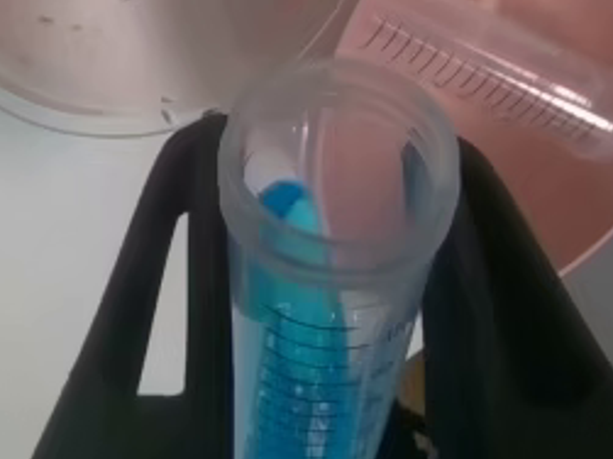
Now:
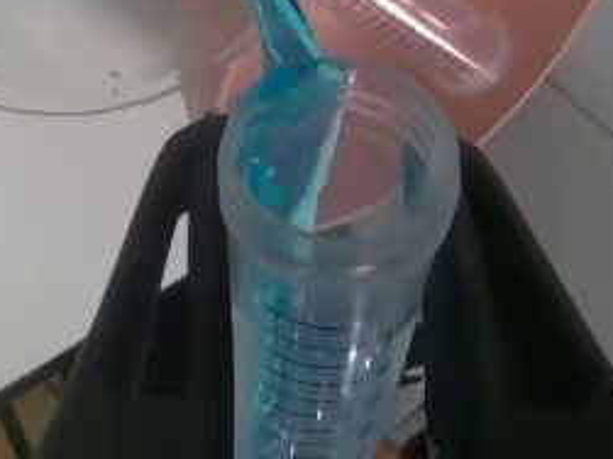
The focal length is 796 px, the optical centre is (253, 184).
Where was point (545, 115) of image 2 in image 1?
out of view
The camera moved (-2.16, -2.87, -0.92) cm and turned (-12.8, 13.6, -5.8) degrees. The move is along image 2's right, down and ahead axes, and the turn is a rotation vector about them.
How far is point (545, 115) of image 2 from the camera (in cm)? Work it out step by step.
Match in image 1: out of view, so can't triangulate
Depth ≈ 45.7 cm
